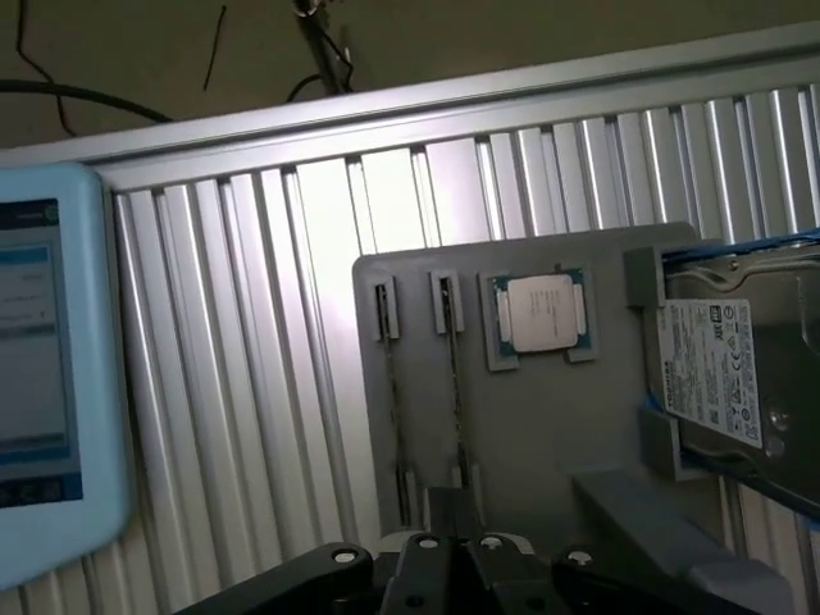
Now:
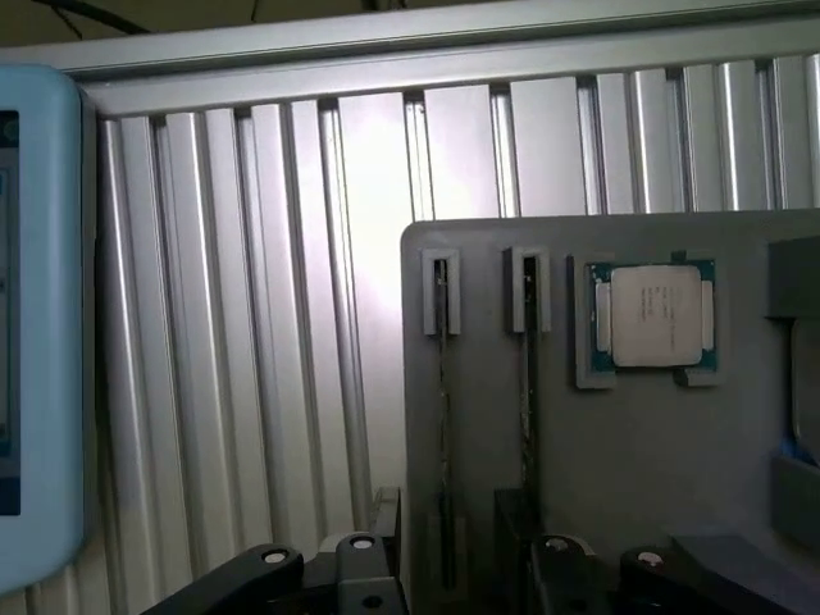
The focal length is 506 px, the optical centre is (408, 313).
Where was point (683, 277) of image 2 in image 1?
[559, 283]
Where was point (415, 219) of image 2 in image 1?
[362, 253]
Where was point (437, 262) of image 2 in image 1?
[377, 287]
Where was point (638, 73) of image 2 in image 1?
[520, 132]
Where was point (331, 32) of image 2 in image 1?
[286, 117]
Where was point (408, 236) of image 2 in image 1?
[357, 267]
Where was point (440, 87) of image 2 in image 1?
[372, 152]
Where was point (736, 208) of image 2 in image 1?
[600, 226]
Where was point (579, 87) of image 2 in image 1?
[478, 144]
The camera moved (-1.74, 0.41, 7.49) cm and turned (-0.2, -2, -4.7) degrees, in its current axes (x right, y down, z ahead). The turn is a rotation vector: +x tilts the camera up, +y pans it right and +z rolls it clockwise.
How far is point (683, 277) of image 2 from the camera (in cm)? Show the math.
Same point in image 1: (559, 283)
Lens distortion: small
Without the rotation = (559, 283) rotated by (0.2, 2, 4.7) degrees = (581, 294)
Parallax in x = 581 - 683 = -102 px
Pixels from centre = 581 - 408 = 173 px
Depth = (focal length * move right - pixels from centre * move ahead) / parallax = (506 * (-1.74) - 173 * 7.49) / (-102) = (-880.44 - 1295.77) / (-102) = -2176.21 / (-102) = 21.3 cm
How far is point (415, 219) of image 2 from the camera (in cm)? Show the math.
Same point in image 1: (362, 253)
Lens distortion: small
Without the rotation = (362, 253) rotated by (0.2, 2, 4.7) degrees = (385, 249)
Parallax in x = 385 - 415 = -30 px
Pixels from centre = 385 - 408 = -23 px
Depth = (focal length * move right - pixels from centre * move ahead) / parallax = (506 * (-1.74) - (-23) * 7.49) / (-30) = (-880.44 - (-172.27)) / (-30) = -708.17 / (-30) = 23.6 cm
